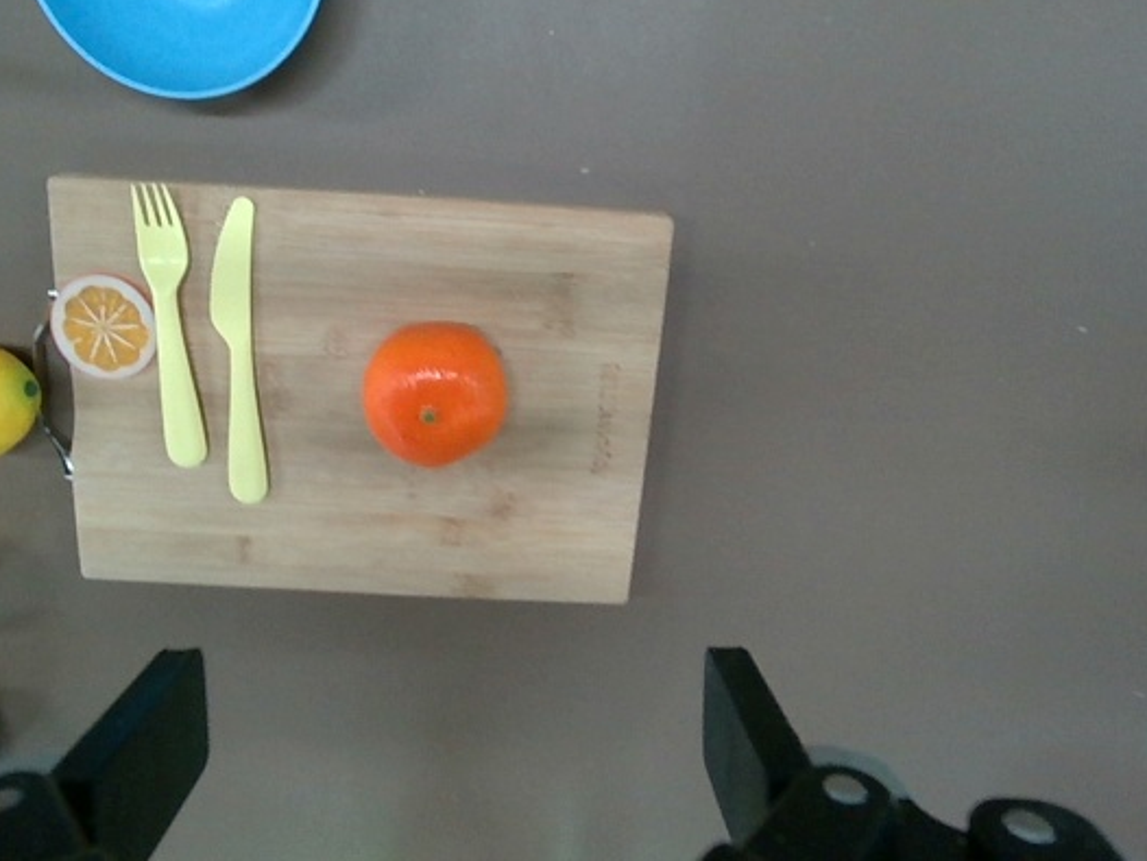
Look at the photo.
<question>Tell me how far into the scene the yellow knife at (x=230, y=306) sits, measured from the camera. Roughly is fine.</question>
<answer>18 in</answer>
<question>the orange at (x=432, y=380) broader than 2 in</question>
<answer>Yep</answer>
